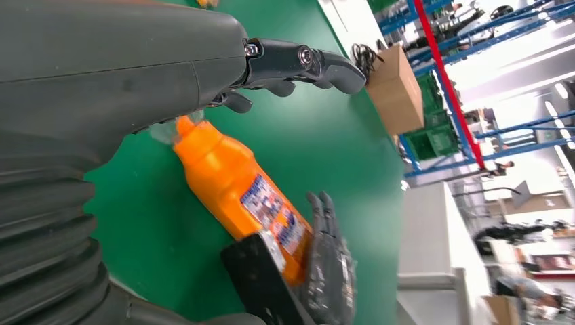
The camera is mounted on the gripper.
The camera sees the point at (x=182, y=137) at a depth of 11.4 in.
